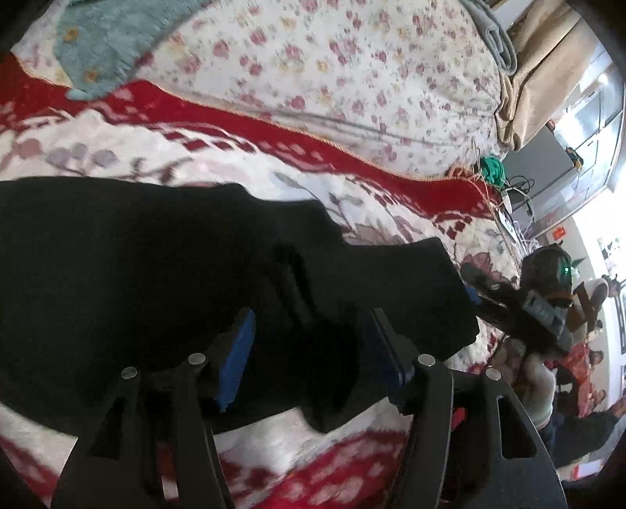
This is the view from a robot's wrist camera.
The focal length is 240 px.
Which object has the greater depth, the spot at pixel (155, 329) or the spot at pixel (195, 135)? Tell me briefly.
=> It's the spot at pixel (195, 135).
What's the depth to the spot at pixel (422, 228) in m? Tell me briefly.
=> Looks like 0.393 meters.
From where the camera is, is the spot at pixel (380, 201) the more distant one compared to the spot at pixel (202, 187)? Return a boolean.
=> true
